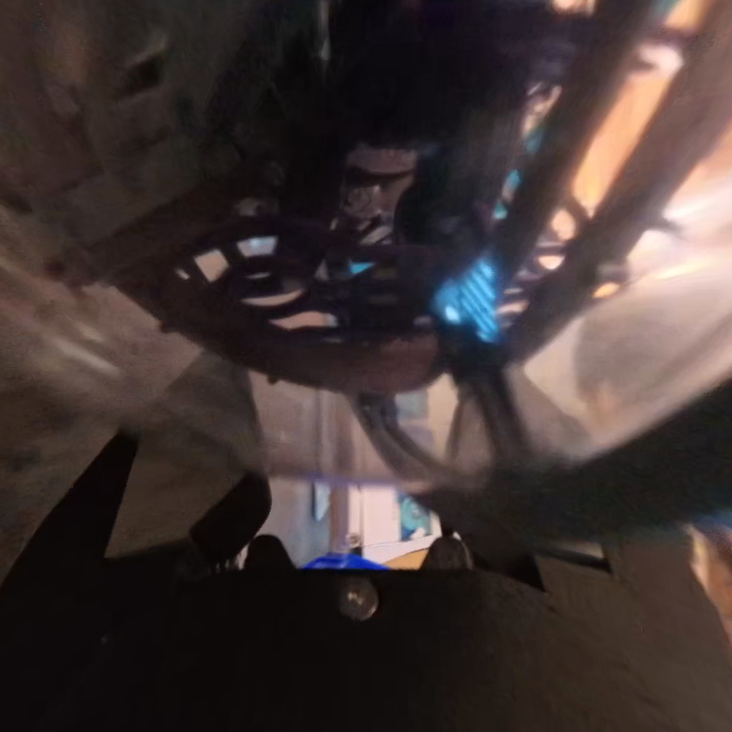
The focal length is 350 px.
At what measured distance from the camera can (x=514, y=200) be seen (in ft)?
0.179

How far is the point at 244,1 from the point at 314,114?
15mm

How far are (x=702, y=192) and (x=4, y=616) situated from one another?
0.121 meters

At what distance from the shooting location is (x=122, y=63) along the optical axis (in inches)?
1.81

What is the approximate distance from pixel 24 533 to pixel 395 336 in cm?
9.9

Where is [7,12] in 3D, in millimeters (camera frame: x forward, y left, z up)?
(52, 57, 56)

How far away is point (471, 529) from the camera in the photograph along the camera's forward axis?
0.070m

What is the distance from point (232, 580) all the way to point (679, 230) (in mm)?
87

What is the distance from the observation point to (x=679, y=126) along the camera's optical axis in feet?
0.139

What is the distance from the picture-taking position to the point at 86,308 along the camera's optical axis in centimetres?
6.5

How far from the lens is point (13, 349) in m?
0.072

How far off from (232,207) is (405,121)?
2.8 centimetres

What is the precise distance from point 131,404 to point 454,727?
0.270 feet

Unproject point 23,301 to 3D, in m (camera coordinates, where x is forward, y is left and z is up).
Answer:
(0.068, 0.069, 0.013)

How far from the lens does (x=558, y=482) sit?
0.181 feet

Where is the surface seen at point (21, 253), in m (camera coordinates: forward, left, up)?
(0.064, 0.066, 0.021)

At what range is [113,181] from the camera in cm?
5.2

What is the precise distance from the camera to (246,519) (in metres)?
0.070
